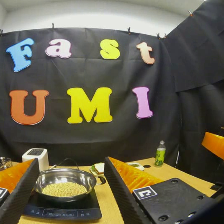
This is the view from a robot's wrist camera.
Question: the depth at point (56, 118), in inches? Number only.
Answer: 35.7

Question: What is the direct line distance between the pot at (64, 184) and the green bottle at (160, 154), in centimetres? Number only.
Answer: 56.2

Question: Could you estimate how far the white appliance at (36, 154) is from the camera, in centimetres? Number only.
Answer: 63.8

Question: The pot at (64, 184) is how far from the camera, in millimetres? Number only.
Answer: 482

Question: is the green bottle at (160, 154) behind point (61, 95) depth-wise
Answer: no

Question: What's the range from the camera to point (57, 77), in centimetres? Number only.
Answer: 93.4

